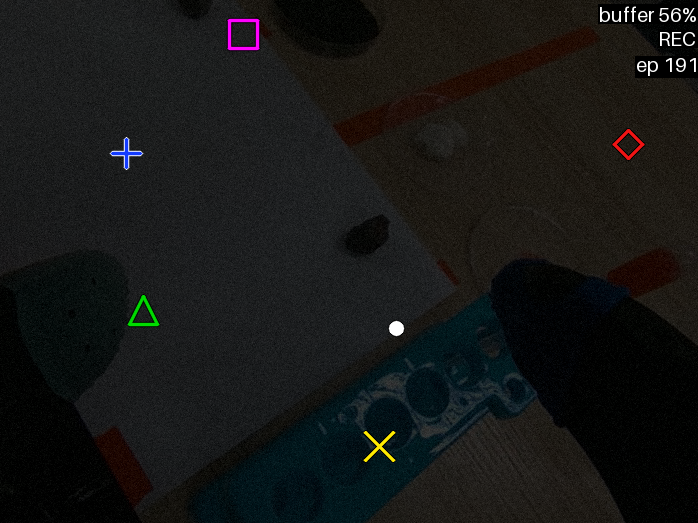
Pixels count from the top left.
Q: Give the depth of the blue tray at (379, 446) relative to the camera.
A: roughly 25.1cm
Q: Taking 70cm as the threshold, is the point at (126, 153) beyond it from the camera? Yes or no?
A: no
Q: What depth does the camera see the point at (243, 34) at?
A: roughly 36.2cm
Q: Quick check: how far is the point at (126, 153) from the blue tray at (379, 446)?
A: roughly 21.1cm
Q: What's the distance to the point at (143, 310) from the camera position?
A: roughly 26.3cm
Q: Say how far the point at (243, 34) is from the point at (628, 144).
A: roughly 33.2cm
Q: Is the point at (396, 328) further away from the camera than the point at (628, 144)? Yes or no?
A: no
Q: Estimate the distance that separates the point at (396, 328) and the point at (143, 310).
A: roughly 13.8cm
